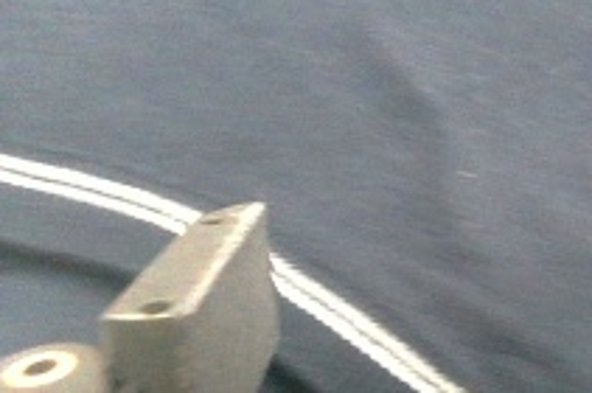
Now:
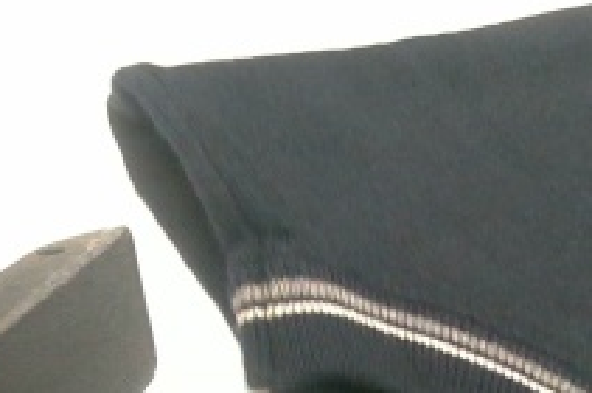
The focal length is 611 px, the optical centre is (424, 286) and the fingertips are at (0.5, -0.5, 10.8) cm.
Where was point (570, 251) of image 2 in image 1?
[273, 105]
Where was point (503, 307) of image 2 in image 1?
[170, 157]
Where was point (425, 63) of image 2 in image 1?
out of view
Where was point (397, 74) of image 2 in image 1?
out of view
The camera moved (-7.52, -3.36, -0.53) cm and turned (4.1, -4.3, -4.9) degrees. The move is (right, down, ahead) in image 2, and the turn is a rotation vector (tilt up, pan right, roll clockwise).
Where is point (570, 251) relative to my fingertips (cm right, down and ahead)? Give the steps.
Same point in image 1: (273, 105)
Lens distortion: small
With the camera's turn undone = (273, 105) rotated by (-4.1, 4.3, 4.9) degrees = (337, 144)
Parallax in x = 337 − 570 = -233 px
Pixels from centre = 337 − 424 = -87 px
Depth = (focal length × move right − pixels from centre × move ahead) ÷ parallax = (611 × (-7.52) − (-87) × (-0.53)) ÷ (-233) = (-4594.72 − 46.11) ÷ (-233) = -4640.83 ÷ (-233) = 19.9 cm
Right of the camera = (x − centre x) × depth ÷ focal length = (570 − 424) × 19.9 ÷ 611 = 4.8 cm
Down from the camera = (y − centre y) × depth ÷ focal length = (251 − 286) × 19.9 ÷ 611 = -1.1 cm
Offset = (right, down, depth) − fingertips = (4.8, -1.1, 19.9) − (0.5, -0.5, 10.8) = (4.3, -0.6, 9.1) cm
Between the fingers? no
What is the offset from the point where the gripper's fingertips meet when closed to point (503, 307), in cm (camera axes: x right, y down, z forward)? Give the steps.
Same point in image 1: (170, 157)
Lens distortion: small
With the camera's turn undone = (170, 157) rotated by (-4.1, 4.3, 4.9) degrees = (235, 186)
Parallax in x = 235 − 503 = -268 px
Pixels from centre = 235 − 424 = -189 px
Depth = (focal length × move right − pixels from centre × move ahead) ÷ parallax = (611 × (-7.52) − (-189) × (-0.53)) ÷ (-268) = (-4594.72 − 100.17) ÷ (-268) = -4694.89 ÷ (-268) = 17.5 cm
Right of the camera = (x − centre x) × depth ÷ focal length = (503 − 424) × 17.5 ÷ 611 = 2.3 cm
Down from the camera = (y − centre y) × depth ÷ focal length = (307 − 286) × 17.5 ÷ 611 = 0.6 cm
Offset = (right, down, depth) − fingertips = (2.3, 0.6, 17.5) − (0.5, -0.5, 10.8) = (1.8, 1.1, 6.7) cm
Between the fingers? no
